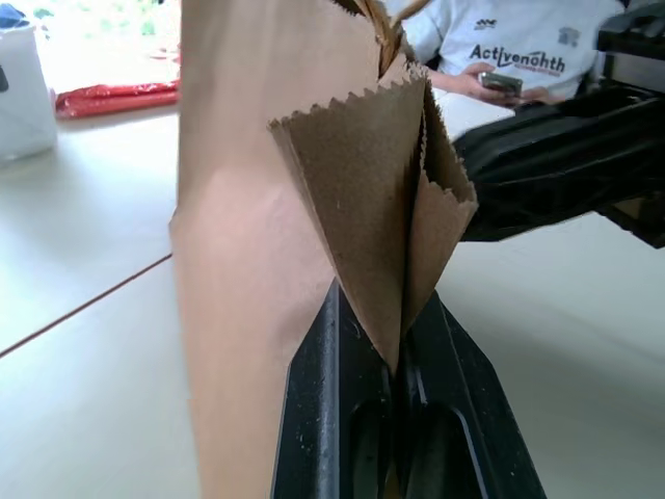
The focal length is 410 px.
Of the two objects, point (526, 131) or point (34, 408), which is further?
point (34, 408)

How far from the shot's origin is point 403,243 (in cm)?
6.2

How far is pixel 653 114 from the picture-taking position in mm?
108

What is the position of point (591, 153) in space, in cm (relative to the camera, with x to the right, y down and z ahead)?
(6.7, -2.5, 10.5)

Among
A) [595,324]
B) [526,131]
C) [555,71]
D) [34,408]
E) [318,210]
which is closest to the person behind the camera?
[318,210]

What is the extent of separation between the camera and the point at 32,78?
0.296 m

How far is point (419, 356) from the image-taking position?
0.062 meters

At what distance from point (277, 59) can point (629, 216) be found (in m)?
0.123

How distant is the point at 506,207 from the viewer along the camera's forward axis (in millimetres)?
107

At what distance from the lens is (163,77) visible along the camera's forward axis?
1.404 feet

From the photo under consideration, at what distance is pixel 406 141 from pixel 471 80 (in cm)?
91.9

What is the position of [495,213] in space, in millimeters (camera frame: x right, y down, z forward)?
(43, -9, 108)

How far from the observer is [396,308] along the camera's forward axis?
0.211 feet

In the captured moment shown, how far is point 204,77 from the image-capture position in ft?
0.579

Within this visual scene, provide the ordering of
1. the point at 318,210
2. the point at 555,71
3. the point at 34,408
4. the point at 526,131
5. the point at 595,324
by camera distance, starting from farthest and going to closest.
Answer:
the point at 555,71 > the point at 595,324 > the point at 34,408 > the point at 526,131 > the point at 318,210

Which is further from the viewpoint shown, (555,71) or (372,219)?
(555,71)

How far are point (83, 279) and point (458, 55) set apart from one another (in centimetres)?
97.4

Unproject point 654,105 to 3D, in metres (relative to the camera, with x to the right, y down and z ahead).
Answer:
(0.086, -0.038, 0.108)

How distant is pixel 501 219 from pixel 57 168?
329 millimetres

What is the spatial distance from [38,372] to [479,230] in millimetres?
187

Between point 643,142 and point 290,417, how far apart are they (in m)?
0.114

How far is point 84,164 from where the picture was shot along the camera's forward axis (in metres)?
0.319
